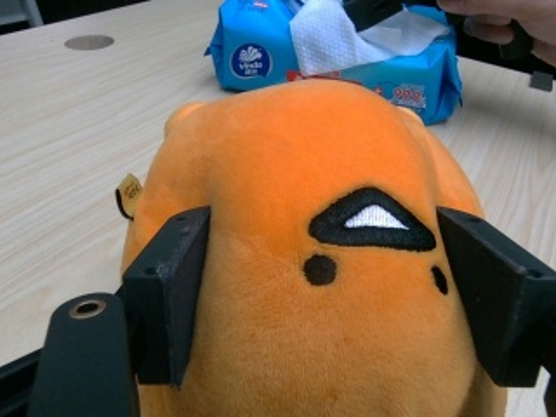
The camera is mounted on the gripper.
Along the viewing direction, how far away is the spot at [532, 306]? Give it in inches. No need to be exact. Tell me briefly. 3 inches, roughly.
Okay, how far behind the spot at [146, 212] does the spot at [318, 30] sit? Give it in inches. No need to be exact. Answer in a sentence. It's 7 inches deeper.
Which has more distance from the camera: the spot at [334, 181] or the spot at [478, 138]? Answer in a sentence. The spot at [478, 138] sits farther back.
How far apart, point to point, are the spot at [178, 70] and the spot at [334, 181]? Give it in inches. No need to be exact. Answer in a sentence. My estimate is 13 inches.
